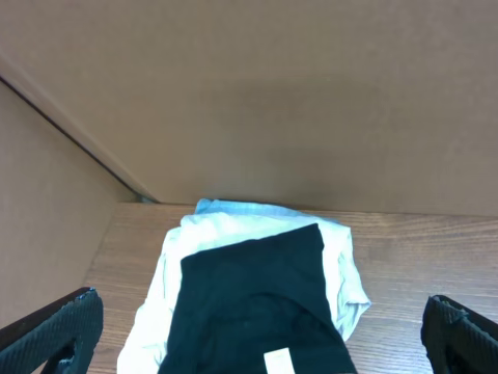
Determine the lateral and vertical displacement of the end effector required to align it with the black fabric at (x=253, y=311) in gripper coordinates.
You'd move 1.2cm to the left and 21.6cm down.

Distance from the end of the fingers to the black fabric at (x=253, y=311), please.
Around 29.9cm to the black fabric at (x=253, y=311).

